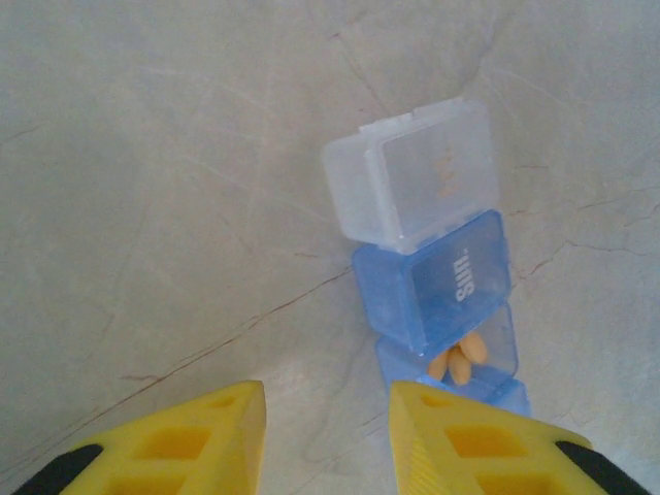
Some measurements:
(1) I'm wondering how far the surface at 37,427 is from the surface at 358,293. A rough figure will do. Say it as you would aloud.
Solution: Eight centimetres.
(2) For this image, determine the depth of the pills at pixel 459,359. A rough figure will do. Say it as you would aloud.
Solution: Thirteen centimetres.
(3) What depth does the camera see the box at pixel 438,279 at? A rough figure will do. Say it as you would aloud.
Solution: Ten centimetres.
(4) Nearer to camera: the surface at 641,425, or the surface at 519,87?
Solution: The surface at 519,87.
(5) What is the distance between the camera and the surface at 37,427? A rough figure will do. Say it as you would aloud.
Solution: Eight centimetres.
